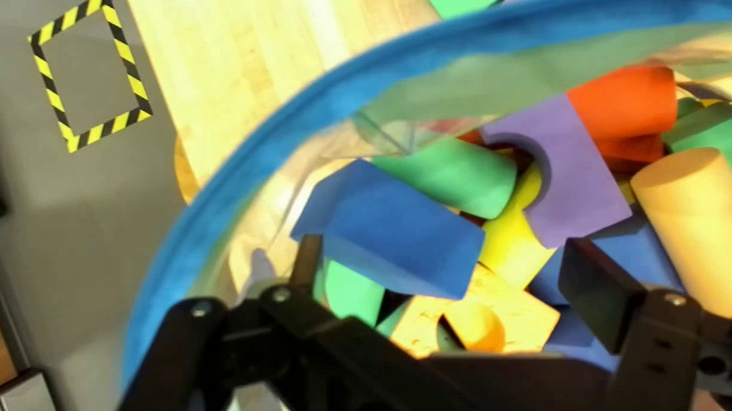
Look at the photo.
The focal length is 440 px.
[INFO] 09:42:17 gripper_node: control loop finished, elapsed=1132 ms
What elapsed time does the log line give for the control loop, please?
1132 ms
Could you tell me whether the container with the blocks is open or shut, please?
It is open at the top.
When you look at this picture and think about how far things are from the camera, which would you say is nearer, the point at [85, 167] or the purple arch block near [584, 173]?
The purple arch block near [584, 173].
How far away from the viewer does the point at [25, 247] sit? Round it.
Roughly 7 ft.
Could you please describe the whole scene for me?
A clear container with a blue rim holds a jumble of colourful blocks in several shapes, and it rests on a light wooden surface. The dark fingers of a gripper reach in from the bottom of the view. To the upper left, a rectangle of yellow and black striped tape marks the grey floor.
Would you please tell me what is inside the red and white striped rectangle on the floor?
The rectangle's stripes are actually yellow and black, and only bare grey floor is visible inside it.
